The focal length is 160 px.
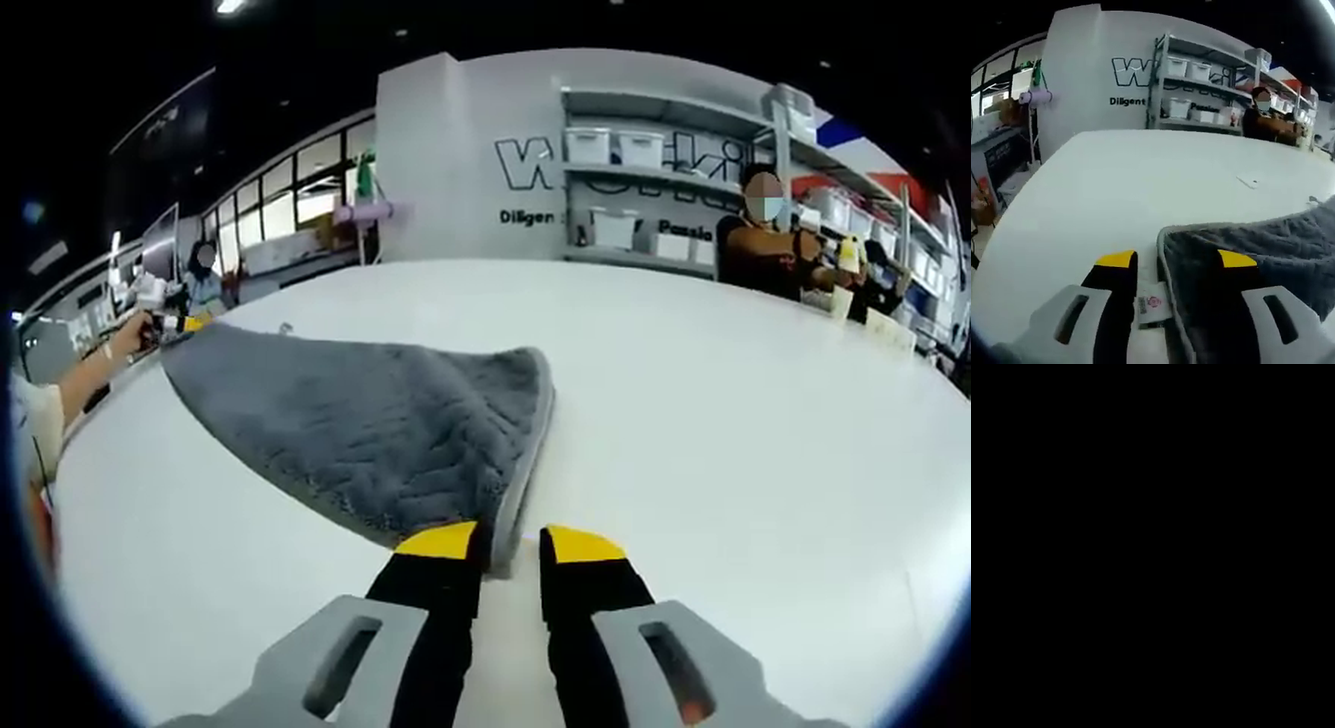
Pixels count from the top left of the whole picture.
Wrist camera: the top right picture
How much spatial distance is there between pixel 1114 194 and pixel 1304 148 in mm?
1645

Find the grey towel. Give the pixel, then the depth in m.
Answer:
[1270, 250], 0.133 m

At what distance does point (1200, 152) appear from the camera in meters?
0.473

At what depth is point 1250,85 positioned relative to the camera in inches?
85.99

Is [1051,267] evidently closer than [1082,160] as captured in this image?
Yes

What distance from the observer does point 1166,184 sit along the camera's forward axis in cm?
28.1

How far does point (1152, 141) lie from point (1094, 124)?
77.51 inches

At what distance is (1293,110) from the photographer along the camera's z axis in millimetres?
2225

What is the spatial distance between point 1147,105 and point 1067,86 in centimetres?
126.4

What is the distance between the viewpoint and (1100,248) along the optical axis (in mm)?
152

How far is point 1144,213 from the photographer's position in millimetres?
209

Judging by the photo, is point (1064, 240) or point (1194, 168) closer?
point (1064, 240)

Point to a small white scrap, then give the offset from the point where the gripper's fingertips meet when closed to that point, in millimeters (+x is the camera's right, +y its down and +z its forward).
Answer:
[1248,180], offset (197, -53, 191)

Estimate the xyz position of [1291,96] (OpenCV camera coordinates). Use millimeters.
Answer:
(3284, -2142, 2401)

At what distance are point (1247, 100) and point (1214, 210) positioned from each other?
3.270 m

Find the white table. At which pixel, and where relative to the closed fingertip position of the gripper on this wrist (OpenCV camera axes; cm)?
[1119,182], offset (-7.4, -5.0, 15.6)

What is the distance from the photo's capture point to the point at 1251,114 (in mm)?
1323

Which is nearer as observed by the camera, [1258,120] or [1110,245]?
[1110,245]

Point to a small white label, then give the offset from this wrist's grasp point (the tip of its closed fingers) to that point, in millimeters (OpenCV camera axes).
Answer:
(1151, 302), offset (-18, 35, -33)

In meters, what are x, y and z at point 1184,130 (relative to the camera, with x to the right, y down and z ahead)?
(0.492, -0.839, 2.463)

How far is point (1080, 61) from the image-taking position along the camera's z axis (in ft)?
5.340
